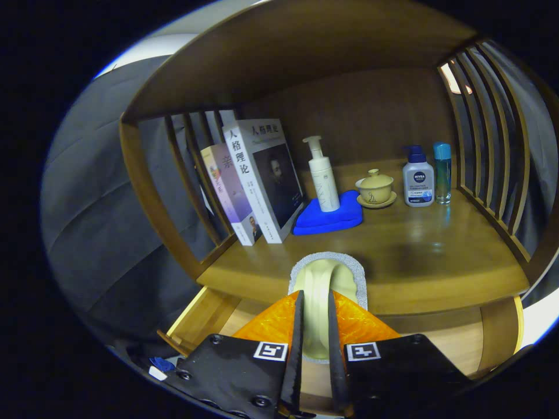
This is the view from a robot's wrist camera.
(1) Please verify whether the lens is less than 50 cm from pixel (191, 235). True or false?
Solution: False
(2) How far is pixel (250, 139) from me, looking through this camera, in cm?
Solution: The camera is 31.3 cm from pixel (250, 139).
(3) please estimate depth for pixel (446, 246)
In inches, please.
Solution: I'd say 7.4 in.
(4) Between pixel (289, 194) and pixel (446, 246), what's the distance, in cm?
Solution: 32.4 cm or so.
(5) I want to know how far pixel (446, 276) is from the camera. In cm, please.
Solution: Its depth is about 14.6 cm.
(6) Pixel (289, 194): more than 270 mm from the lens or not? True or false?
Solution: True
